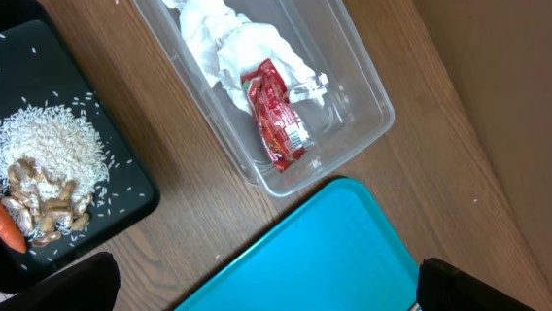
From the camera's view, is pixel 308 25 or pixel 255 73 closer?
pixel 255 73

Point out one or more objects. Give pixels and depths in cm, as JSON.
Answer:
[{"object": "red wrapper", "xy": [276, 119], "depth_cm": 39.1}]

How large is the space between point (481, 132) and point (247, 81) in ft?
1.391

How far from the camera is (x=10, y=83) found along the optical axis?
13.56 inches

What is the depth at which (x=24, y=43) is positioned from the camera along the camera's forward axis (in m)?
0.350

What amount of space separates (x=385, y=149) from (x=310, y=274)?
22.3cm

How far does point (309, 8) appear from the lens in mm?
416

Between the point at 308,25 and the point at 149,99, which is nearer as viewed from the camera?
the point at 149,99

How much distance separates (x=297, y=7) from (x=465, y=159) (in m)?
0.381

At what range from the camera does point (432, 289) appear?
0.088 m

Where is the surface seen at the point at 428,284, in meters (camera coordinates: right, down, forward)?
(0.044, 0.037, 0.092)

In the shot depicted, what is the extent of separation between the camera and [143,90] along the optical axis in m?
0.390

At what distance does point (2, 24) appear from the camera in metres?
0.340

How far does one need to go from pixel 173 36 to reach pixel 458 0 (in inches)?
15.99

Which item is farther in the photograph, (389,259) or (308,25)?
(389,259)

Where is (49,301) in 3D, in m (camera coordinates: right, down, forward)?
(-0.048, 0.031, 0.065)

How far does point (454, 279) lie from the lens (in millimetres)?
79

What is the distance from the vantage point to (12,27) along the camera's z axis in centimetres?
34.6
